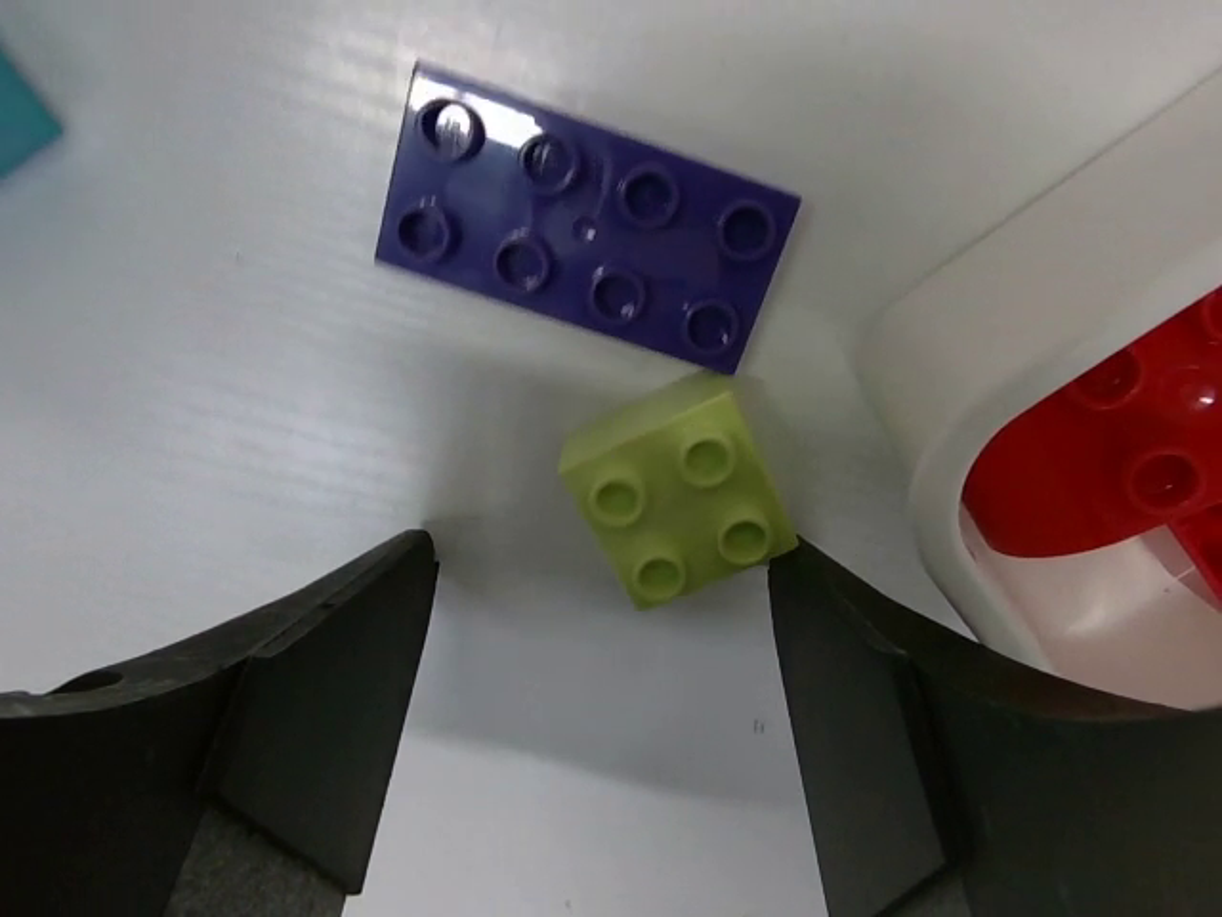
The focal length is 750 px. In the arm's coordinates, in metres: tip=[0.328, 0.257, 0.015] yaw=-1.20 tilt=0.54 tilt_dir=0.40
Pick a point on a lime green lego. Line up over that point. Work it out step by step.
Lime green lego: at (673, 488)
Going straight down, the gripper lands at: (598, 547)
Offset right in the picture ~ 0.013 m
Offset up in the picture ~ 0.021 m
Picture right, in the arm's axes = (cos(yaw), sin(yaw)) = (cos(-1.20), sin(-1.20)) = (0.362, -0.932)
Picture up, in the arm's axes = (-sin(yaw), cos(yaw)) = (0.932, 0.362)
Move = offset right * picture right + offset up * picture up = 0.013 * (0.362, -0.932) + 0.021 * (0.932, 0.362) = (0.024, -0.005) m
Goal = tip + move = (0.328, 0.257) + (0.024, -0.005) = (0.352, 0.252) m
Distance to move = sqrt(0.024**2 + (-0.005)**2) = 0.025 m
Already lined up (within 0.02 m)? 0.025 >= 0.02, so no
